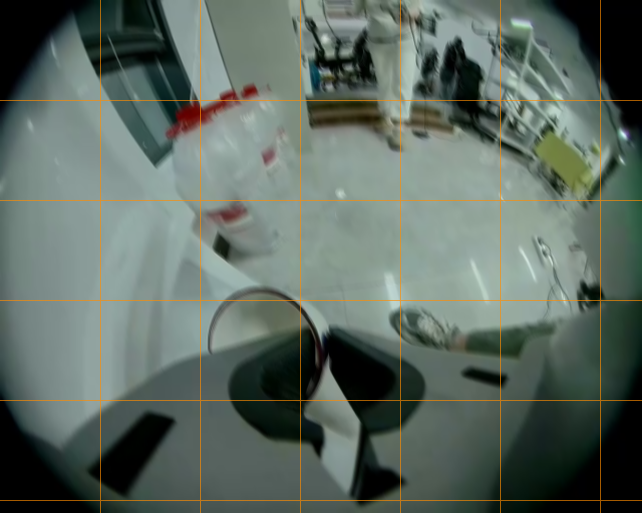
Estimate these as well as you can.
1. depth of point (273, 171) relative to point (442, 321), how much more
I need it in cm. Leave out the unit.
31.5
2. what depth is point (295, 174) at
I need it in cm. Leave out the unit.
90.6
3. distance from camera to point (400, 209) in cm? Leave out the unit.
67.6
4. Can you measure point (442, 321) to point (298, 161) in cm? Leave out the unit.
122.5
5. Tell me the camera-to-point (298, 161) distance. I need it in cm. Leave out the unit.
100.8
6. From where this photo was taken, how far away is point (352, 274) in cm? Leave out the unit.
54.0
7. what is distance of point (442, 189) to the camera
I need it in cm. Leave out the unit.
73.5
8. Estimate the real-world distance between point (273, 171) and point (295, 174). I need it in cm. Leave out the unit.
26.7
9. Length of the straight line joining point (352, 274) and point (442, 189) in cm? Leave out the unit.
80.9
